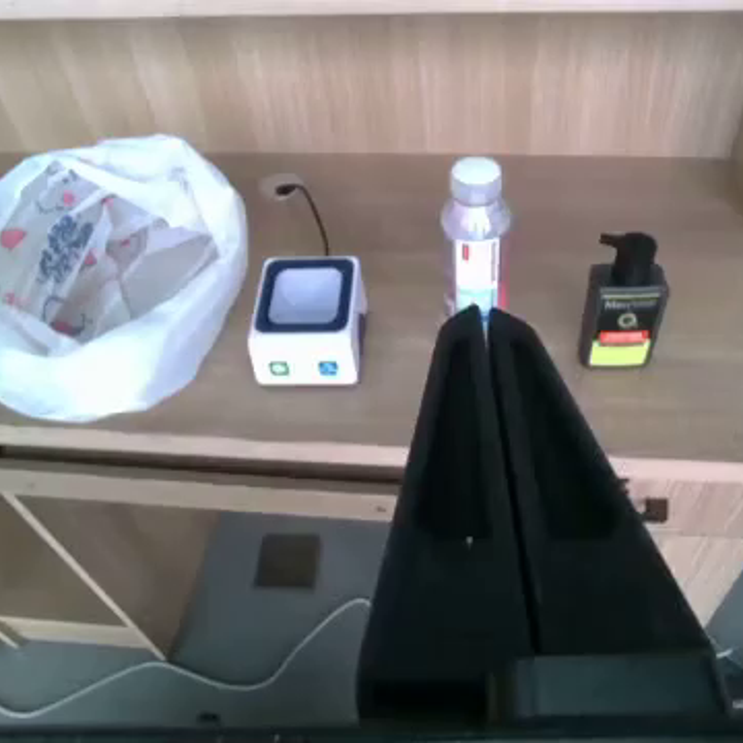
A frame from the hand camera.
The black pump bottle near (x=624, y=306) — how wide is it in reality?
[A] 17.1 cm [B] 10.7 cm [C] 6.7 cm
C

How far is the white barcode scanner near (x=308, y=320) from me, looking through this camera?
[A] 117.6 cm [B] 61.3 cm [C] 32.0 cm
B

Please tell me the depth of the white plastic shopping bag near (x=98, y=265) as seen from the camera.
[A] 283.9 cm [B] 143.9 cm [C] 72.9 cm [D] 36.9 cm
C

